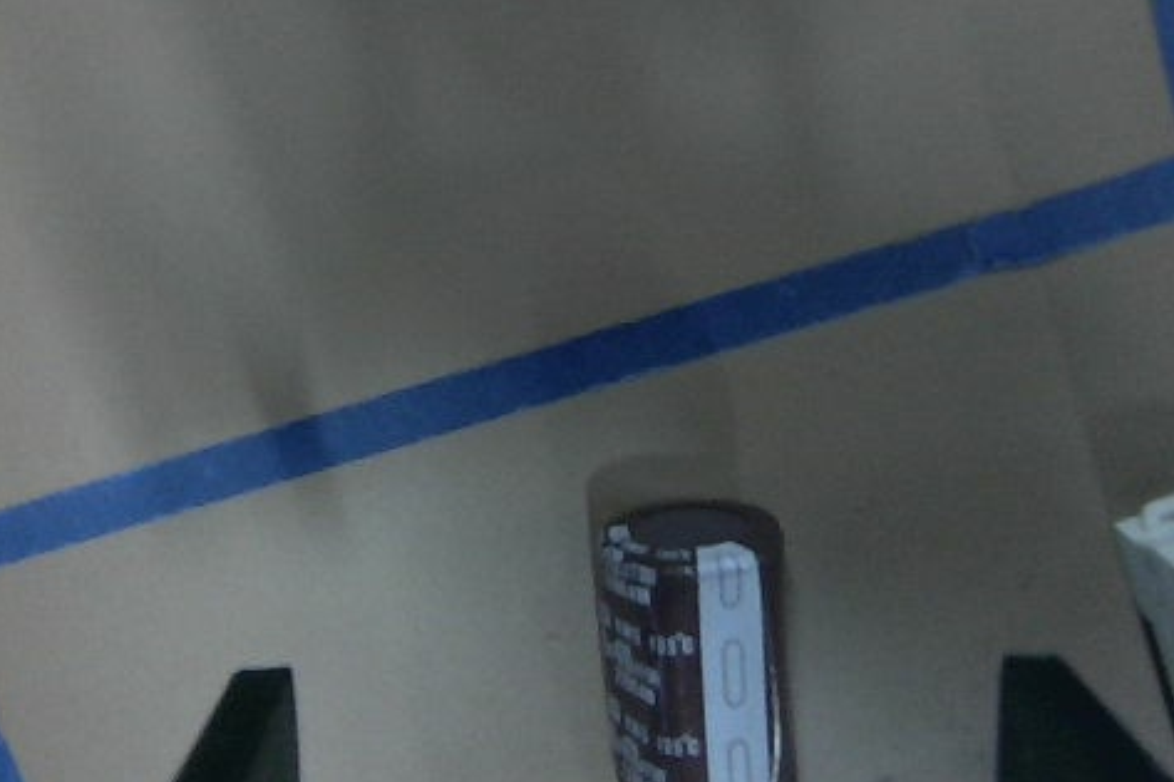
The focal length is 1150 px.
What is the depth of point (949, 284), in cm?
19.7
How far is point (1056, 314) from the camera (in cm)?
19.7
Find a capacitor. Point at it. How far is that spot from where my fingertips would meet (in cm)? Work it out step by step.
Where the fingertips would meet: pixel (636, 689), depth ≈ 16.0 cm
Capacitor: pixel (686, 569), depth ≈ 18.5 cm
Forward = object depth - fingertip depth = 18.5 - 16.0 = 2.5 cm
Right of the fingertips ≈ 1.0 cm
Down from the fingertips ≈ -1.0 cm
Total distance = √(forward² + right² + down²) = √(2.5² + 1.0² + (-1.0)²) = 2.9 cm
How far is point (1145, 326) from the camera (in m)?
0.197
